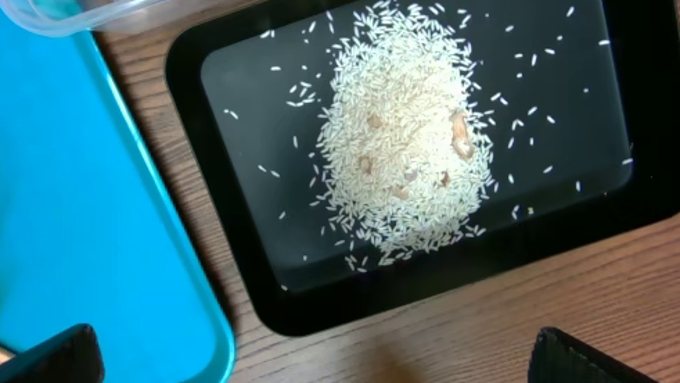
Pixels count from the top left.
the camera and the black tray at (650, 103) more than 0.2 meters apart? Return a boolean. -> True
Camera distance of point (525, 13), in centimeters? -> Approximately 27.7 centimeters
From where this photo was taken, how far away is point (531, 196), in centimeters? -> Approximately 30.2 centimeters
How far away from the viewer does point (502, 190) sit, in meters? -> Approximately 0.299 meters
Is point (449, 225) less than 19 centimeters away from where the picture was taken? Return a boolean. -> False
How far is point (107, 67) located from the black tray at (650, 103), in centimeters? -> Approximately 32.6 centimeters
